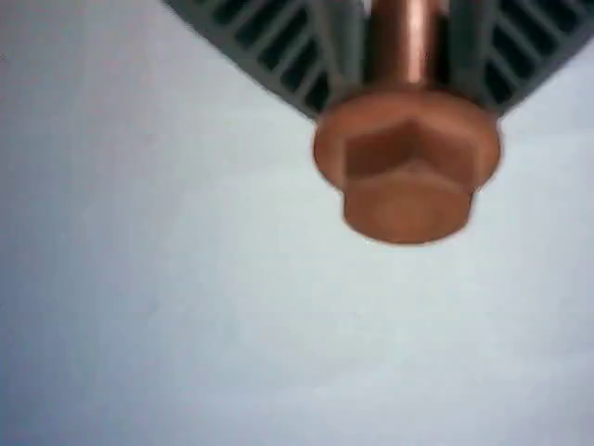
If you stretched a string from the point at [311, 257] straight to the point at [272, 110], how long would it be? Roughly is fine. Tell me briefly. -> The distance separating the point at [311, 257] and the point at [272, 110] is roughly 3 inches.
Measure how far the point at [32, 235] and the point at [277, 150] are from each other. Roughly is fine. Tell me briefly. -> Taking depth into account, the point at [32, 235] and the point at [277, 150] are 5 inches apart.
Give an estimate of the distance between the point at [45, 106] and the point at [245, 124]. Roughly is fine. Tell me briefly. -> The Euclidean distance from the point at [45, 106] to the point at [245, 124] measures 4 inches.
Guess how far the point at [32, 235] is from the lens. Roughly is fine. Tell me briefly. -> The range from the camera to the point at [32, 235] is 8 inches.
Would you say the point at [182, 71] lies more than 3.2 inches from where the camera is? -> Yes
